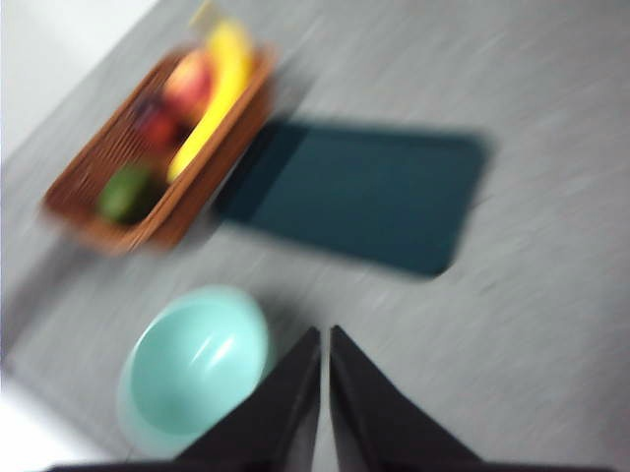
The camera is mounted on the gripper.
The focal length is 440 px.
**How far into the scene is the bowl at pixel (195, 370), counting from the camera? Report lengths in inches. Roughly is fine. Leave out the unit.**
15

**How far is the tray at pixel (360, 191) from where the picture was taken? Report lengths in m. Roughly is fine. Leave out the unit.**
0.43

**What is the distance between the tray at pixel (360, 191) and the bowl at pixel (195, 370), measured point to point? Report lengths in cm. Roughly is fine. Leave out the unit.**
22

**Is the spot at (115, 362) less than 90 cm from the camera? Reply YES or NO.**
YES

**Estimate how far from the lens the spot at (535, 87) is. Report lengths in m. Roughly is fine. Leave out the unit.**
0.43

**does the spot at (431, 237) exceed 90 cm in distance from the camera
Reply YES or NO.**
NO

